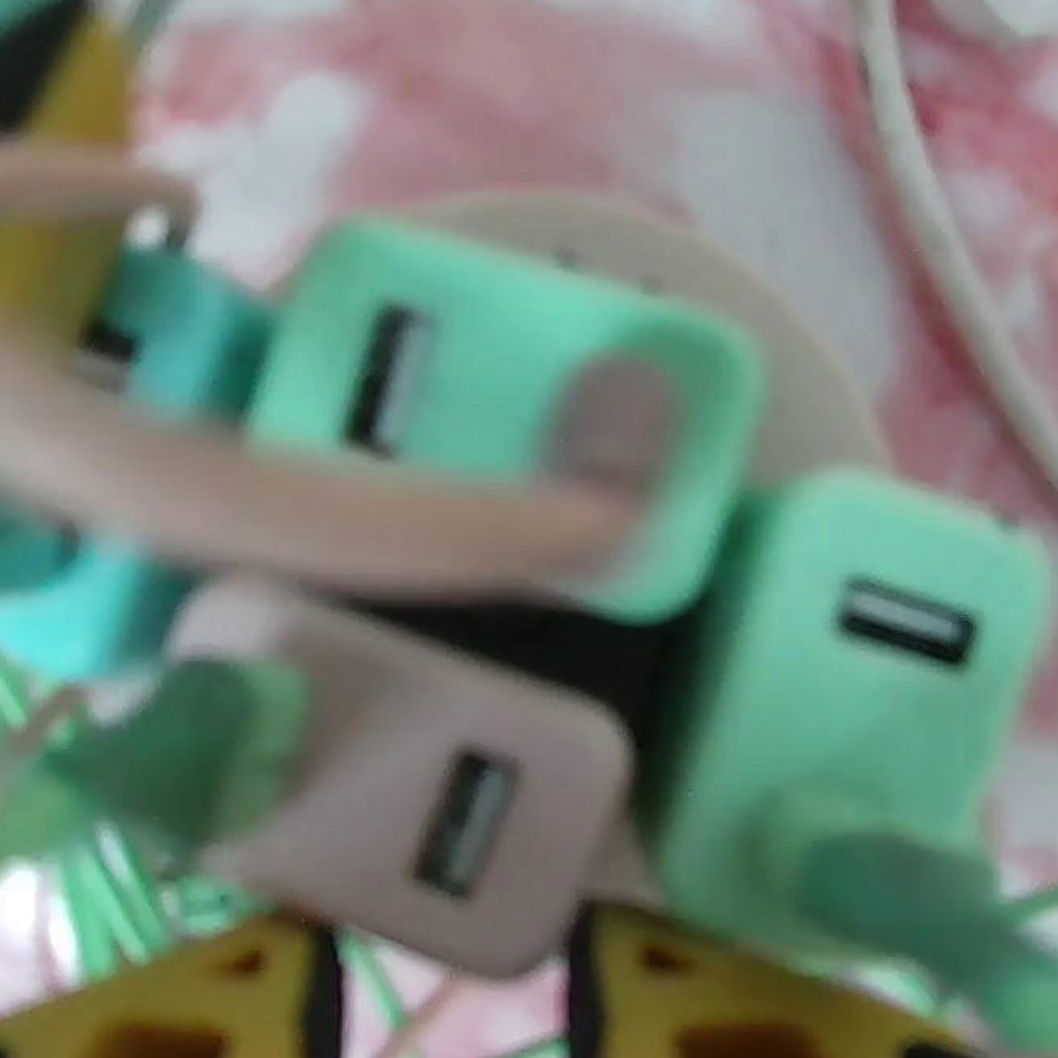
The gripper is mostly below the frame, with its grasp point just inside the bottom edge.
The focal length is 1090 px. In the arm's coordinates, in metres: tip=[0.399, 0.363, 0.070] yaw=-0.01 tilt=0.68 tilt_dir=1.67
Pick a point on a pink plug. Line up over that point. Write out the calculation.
Pink plug: at (442, 814)
Spot straight below the gripper: (479, 972)
Error right in the image ≈ -0.001 m
Error up in the image ≈ 0.017 m
Image right, in the arm's axes = (cos(yaw), sin(yaw)) = (cos(-0.01), sin(-0.01)) = (1.000, -0.010)
Image up, in the arm's axes = (-sin(yaw), cos(yaw)) = (0.010, 1.000)
Move = error right × image right + error up × image up = -0.001 × (1.000, -0.010) + 0.017 × (0.010, 1.000) = (-0.001, 0.017) m
New position = tip + move = (0.399, 0.363) + (-0.001, 0.017) = (0.398, 0.380) m
Distance to move = √((-0.001)² + 0.017²) = 0.017 m
Lined up before moving (within 0.02 m)? 0.017 < 0.02, so yes
